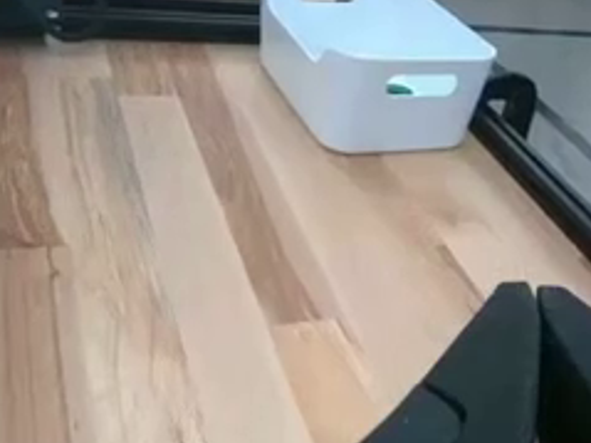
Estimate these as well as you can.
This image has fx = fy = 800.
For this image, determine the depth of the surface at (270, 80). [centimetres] 68.9
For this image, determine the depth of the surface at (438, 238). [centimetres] 52.0
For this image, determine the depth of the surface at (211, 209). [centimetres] 52.1
